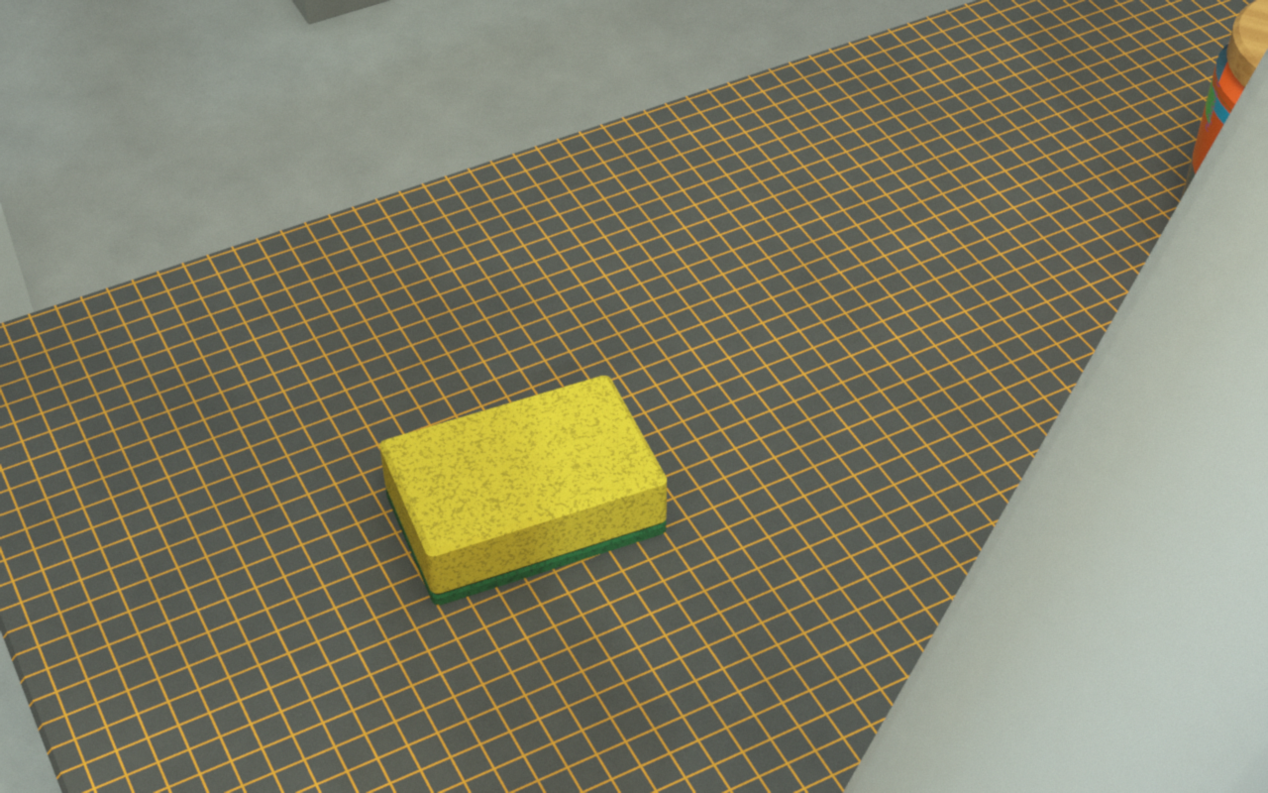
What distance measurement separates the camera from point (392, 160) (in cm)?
201.1

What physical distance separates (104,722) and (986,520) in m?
0.329

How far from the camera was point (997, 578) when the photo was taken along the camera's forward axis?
26.8 cm

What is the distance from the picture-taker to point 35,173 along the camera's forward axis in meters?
1.998

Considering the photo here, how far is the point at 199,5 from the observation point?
2194 mm

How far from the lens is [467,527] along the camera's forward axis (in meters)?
0.713

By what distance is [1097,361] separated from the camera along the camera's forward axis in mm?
246

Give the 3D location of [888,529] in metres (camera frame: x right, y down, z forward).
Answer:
(0.095, 0.050, 0.752)

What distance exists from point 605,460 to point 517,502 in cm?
3.7

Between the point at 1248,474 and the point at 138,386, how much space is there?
0.647m

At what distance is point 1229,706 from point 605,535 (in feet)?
1.646

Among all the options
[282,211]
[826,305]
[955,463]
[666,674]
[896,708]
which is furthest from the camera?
[282,211]

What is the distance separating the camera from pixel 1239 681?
238 millimetres

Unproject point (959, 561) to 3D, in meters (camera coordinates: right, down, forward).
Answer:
(0.121, 0.061, 0.741)

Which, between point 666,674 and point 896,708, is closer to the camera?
point 896,708

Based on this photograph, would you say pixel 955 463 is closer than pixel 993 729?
No

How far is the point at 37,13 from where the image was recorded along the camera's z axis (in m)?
2.185
